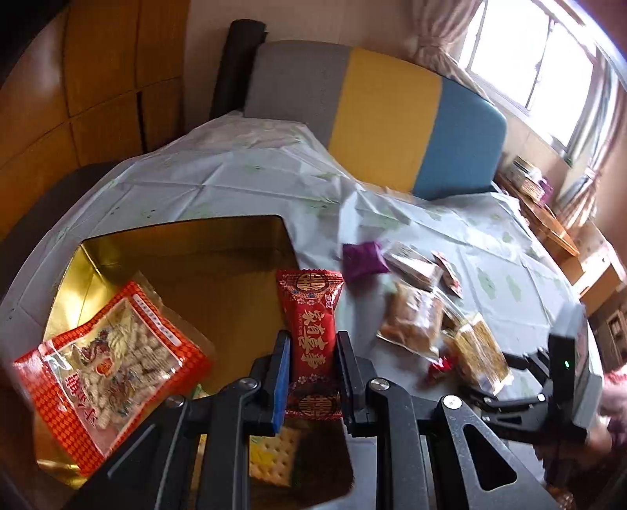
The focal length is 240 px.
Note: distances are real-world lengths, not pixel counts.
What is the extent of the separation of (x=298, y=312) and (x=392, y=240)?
0.275m

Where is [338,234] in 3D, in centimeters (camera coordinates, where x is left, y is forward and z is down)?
(-3.8, 33.0, -5.5)

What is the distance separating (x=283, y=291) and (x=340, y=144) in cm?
88.6

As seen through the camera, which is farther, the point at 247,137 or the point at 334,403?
the point at 247,137

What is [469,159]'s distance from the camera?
2.530 feet

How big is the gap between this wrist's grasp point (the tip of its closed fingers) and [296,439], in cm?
9.3

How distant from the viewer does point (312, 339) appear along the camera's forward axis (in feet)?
0.356

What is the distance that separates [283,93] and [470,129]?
768 millimetres

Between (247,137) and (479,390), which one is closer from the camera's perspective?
(479,390)

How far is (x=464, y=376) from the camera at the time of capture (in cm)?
21.3

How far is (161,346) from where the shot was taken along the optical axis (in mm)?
182

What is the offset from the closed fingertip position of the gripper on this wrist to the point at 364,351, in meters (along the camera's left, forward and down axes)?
(-0.055, 0.105, 0.044)

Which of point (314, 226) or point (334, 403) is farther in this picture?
point (314, 226)

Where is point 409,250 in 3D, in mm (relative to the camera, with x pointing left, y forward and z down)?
(-139, 323, -34)

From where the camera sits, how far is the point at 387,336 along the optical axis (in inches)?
9.30

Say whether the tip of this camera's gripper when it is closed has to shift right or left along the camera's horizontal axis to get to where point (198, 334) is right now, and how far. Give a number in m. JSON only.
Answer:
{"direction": "left", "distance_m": 0.103}

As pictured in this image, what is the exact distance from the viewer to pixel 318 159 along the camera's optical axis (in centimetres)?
51.5

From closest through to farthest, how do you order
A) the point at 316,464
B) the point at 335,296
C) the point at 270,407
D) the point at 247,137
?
1. the point at 270,407
2. the point at 335,296
3. the point at 316,464
4. the point at 247,137

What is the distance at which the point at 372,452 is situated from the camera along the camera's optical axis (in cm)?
16.7

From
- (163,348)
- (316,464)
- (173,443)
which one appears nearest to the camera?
(173,443)

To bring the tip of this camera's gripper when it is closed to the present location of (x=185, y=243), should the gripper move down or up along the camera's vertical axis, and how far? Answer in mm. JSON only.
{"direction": "up", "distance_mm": 72}

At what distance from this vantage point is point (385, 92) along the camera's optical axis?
688 mm

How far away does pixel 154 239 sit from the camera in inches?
9.62

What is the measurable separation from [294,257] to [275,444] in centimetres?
17.0

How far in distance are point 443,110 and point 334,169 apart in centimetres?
63.9

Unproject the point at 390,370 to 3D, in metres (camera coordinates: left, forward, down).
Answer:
(-0.081, 0.222, 0.098)

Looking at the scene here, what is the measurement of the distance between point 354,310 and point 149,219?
0.334m
